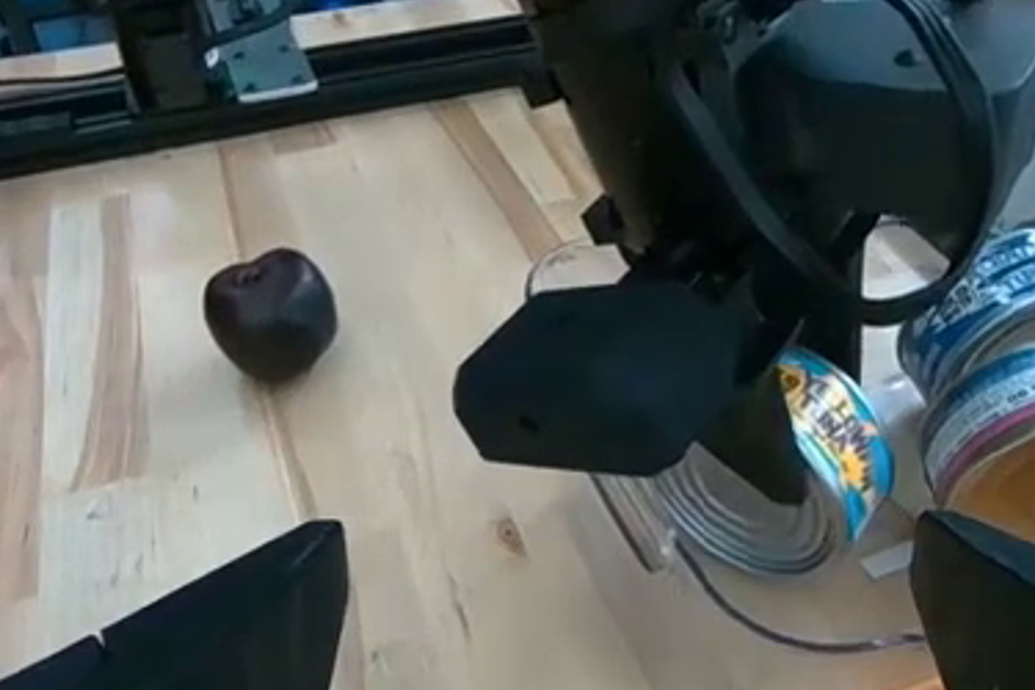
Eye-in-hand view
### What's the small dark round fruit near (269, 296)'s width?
0.054 m

